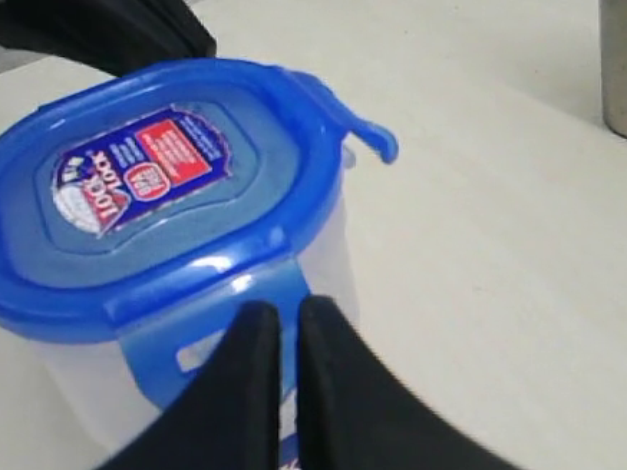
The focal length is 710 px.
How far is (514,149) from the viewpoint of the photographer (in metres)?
0.439

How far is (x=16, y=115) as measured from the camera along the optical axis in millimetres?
588

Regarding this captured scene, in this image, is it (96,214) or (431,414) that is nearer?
(431,414)

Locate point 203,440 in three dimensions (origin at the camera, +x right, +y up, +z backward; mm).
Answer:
(-11, -21, -73)

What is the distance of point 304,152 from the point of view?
5.77 inches

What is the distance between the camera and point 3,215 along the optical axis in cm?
14.6

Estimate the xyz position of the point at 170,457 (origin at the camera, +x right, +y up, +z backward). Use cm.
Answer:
(-1.4, -2.2, -7.0)

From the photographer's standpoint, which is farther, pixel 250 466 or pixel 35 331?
pixel 35 331

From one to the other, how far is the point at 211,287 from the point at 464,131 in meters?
0.367

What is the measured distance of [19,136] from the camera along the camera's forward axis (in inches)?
6.48

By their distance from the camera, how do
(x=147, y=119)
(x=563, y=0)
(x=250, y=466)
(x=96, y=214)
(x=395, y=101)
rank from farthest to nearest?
(x=563, y=0) → (x=395, y=101) → (x=147, y=119) → (x=96, y=214) → (x=250, y=466)

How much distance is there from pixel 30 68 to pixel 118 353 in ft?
2.031

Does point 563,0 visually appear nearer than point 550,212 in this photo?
No

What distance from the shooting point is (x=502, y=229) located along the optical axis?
15.25 inches

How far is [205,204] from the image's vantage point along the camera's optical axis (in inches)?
5.44

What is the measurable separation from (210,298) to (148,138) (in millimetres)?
52

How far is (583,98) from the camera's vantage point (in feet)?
1.544

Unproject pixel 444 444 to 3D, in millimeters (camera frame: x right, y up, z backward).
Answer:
(13, -21, -74)

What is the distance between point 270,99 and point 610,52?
12.40 inches

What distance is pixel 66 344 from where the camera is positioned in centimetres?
12.3

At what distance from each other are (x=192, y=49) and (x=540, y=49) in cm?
39.4

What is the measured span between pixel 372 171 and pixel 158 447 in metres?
0.382

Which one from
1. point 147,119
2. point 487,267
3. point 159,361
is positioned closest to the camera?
point 159,361
